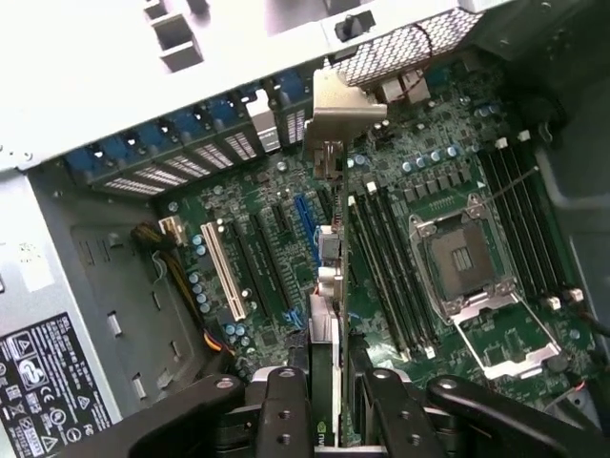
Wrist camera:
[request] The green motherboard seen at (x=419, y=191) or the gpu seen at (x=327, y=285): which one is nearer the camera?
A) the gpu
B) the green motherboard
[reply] A
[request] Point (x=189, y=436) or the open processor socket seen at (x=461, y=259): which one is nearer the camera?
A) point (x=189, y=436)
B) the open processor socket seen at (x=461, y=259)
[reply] A
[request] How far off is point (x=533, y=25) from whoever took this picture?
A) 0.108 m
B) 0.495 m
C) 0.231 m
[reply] C
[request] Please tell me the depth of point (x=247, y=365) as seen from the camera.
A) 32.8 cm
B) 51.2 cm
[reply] A
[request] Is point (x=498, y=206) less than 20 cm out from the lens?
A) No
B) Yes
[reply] A
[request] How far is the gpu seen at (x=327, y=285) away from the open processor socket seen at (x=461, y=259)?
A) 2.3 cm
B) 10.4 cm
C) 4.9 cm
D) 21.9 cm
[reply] D
